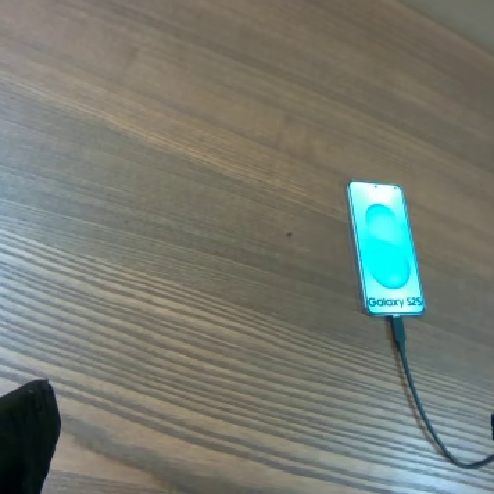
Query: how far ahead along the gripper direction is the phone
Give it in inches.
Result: 14.8 inches
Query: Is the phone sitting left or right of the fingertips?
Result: right
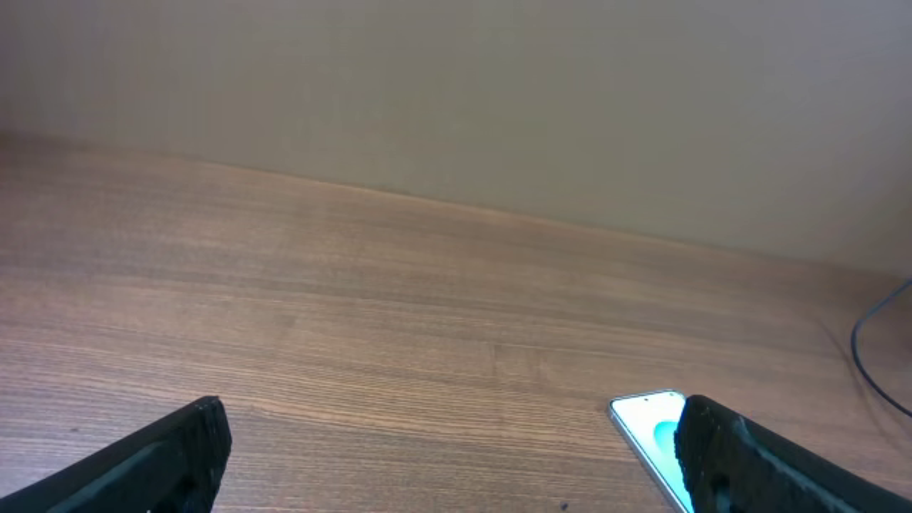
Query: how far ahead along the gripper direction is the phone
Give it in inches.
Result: 7.3 inches
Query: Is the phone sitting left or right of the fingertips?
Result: right
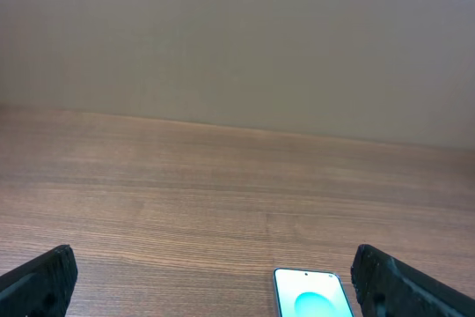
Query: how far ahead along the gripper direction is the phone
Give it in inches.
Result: 4.8 inches
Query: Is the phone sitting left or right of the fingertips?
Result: right
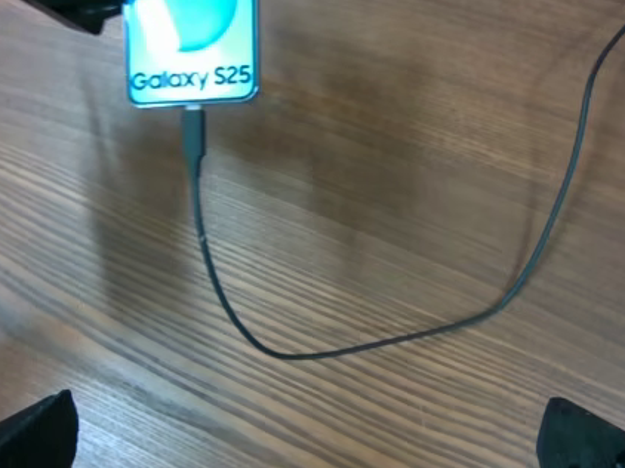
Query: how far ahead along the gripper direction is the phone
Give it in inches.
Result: 7.4 inches
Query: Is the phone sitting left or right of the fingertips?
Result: left
